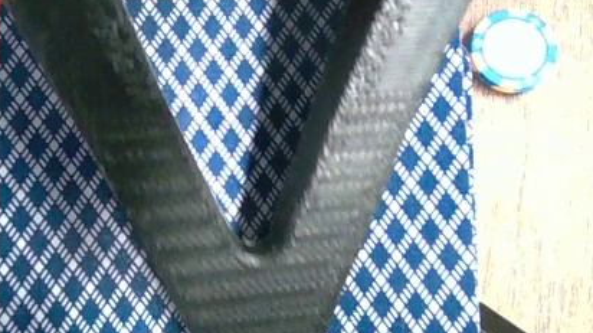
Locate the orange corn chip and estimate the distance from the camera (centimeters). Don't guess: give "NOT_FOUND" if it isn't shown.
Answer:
NOT_FOUND
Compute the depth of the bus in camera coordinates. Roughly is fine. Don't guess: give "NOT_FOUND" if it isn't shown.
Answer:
NOT_FOUND
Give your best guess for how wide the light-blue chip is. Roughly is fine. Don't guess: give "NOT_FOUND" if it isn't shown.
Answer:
4 centimetres
